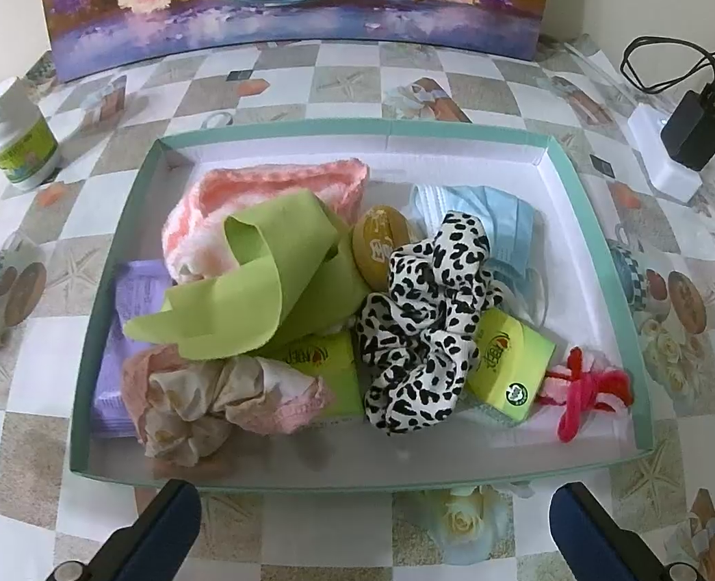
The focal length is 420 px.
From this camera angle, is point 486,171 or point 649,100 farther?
point 649,100

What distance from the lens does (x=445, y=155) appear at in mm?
294

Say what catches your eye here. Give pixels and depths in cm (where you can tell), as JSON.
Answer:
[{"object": "green cloth", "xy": [254, 287]}, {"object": "purple packet", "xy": [130, 309]}, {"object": "green tray", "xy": [364, 126], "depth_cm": 27.8}, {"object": "red hair tie", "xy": [582, 391]}, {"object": "blue face mask", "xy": [501, 219], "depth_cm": 22.8}, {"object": "crumpled pink scrunchie", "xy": [213, 397], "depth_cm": 13.8}]

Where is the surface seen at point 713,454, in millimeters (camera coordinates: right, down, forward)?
(235, 95, 186)

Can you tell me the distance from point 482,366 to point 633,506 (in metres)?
0.126

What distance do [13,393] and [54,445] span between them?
56 millimetres

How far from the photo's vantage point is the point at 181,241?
206 mm

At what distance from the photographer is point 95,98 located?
370 millimetres

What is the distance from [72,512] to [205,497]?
8.4 cm

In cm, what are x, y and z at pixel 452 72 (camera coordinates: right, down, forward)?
(9.0, -21.9, 36.8)

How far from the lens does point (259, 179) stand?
21.2 cm

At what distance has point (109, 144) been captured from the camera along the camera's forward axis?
319 mm

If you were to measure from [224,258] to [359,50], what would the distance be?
31.5 cm

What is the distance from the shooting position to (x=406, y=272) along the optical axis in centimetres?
17.1

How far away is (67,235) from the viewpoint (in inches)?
10.37

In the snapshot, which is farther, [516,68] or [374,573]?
[516,68]

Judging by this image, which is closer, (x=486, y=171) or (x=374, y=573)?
(x=374, y=573)

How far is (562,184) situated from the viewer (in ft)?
0.881
